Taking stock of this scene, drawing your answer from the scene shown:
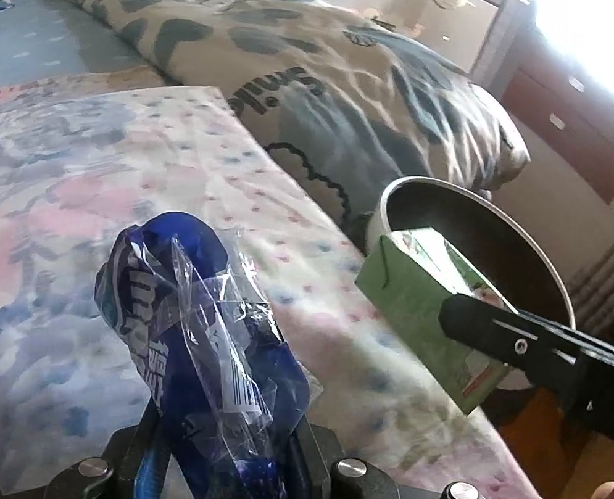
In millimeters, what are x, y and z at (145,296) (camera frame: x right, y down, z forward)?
(-42, 12, 92)

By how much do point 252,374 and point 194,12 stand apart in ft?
2.730

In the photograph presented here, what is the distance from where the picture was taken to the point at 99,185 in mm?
226

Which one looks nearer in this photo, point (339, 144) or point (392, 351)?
point (392, 351)

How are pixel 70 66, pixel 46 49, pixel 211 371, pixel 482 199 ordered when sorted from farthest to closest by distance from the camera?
pixel 46 49
pixel 70 66
pixel 482 199
pixel 211 371

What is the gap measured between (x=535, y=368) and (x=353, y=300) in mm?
128

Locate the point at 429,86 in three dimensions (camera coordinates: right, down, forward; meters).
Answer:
(0.204, -0.259, 0.548)

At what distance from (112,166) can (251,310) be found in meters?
0.208

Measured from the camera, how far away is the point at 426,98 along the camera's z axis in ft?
1.712

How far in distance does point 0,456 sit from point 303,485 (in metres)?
0.124

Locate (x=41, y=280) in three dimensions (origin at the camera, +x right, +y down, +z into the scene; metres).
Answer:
(-0.135, 0.013, 0.161)

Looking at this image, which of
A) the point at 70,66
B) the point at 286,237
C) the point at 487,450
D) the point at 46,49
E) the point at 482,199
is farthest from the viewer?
the point at 46,49

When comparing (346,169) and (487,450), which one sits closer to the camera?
(487,450)

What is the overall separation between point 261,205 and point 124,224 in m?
0.094

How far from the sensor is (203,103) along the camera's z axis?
14.34 inches

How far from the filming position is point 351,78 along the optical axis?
50.8 cm

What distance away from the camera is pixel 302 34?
1.995 feet

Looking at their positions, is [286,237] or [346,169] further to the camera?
[346,169]

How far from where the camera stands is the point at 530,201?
4.958 feet

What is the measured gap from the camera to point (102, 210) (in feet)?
0.690

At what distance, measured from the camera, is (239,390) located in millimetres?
85

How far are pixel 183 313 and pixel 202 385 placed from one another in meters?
0.018

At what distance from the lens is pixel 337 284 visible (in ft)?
0.750
